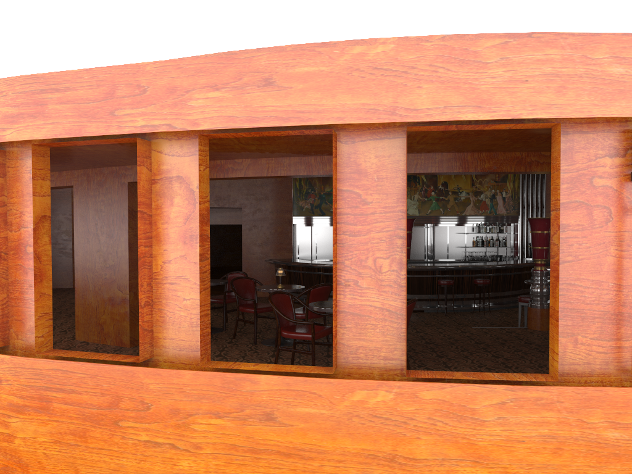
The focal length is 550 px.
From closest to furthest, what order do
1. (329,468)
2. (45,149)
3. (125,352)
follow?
(329,468) < (45,149) < (125,352)

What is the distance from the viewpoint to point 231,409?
130 inches

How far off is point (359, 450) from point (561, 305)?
4.75 feet

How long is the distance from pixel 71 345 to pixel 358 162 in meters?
5.25

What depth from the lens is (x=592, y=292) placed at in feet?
10.5

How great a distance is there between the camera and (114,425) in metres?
3.52

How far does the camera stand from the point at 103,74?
3466 millimetres

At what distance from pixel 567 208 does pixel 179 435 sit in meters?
2.70

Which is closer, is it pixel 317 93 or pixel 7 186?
pixel 317 93

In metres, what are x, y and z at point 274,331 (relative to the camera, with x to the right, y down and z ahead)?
(-0.60, 1.25, 7.88)

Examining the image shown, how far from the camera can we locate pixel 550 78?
2.96 metres

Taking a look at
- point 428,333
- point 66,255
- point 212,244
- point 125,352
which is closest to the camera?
point 125,352

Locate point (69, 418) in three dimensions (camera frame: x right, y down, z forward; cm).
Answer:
(-163, 115, 362)

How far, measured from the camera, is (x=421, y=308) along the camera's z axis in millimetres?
12200

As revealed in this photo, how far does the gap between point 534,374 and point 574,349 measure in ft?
0.92

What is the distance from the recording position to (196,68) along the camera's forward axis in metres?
3.29

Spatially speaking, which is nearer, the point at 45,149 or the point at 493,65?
the point at 493,65

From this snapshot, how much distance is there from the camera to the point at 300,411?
10.5 feet

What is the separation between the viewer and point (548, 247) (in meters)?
7.90

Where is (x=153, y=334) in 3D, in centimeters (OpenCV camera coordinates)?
(-109, 60, 366)

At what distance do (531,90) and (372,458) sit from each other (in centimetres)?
224

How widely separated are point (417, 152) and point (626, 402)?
3.23 m
